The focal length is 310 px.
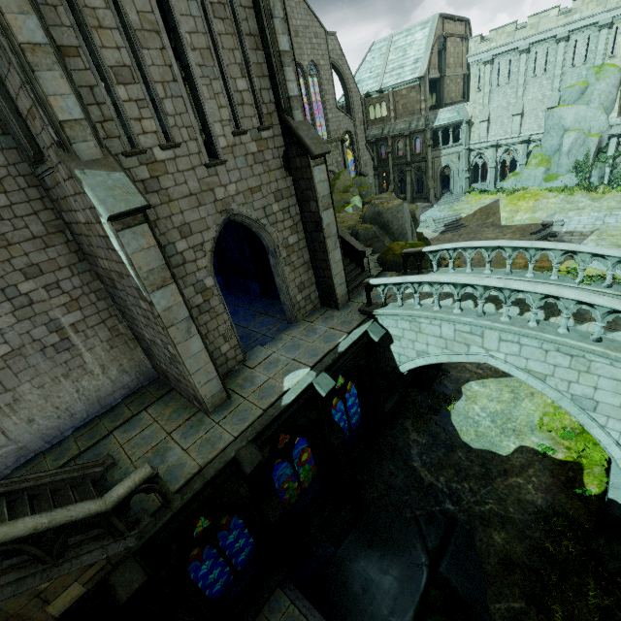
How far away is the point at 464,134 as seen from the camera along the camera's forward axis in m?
39.0

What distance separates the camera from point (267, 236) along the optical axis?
11250 mm

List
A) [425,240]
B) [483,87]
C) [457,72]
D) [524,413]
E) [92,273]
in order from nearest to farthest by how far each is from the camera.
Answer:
[92,273]
[524,413]
[425,240]
[483,87]
[457,72]

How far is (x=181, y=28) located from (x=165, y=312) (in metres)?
7.25

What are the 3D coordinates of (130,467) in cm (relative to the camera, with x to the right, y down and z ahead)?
(-481, 419, 830)

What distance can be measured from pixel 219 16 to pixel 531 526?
725 inches

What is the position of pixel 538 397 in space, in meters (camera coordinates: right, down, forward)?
(10.36, 3.95, 14.14)

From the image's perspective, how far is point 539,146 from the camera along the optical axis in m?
35.4

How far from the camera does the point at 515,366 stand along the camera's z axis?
9.39 meters

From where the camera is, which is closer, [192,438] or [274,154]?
[192,438]

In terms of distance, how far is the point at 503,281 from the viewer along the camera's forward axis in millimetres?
8680

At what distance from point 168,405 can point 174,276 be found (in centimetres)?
484

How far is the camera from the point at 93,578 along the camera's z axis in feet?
19.8

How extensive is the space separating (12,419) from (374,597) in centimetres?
1234

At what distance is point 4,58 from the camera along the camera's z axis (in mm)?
5867

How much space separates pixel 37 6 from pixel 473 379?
1949 cm

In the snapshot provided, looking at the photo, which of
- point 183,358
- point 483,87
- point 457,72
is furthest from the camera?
point 457,72

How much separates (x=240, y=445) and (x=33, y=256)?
8.10m

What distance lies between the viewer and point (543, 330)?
843cm

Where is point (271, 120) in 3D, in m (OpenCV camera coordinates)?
(-1.31, -6.32, 10.34)

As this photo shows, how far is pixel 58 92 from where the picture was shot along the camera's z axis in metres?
6.10

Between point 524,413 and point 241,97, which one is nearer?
point 241,97

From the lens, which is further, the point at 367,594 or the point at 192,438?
the point at 367,594
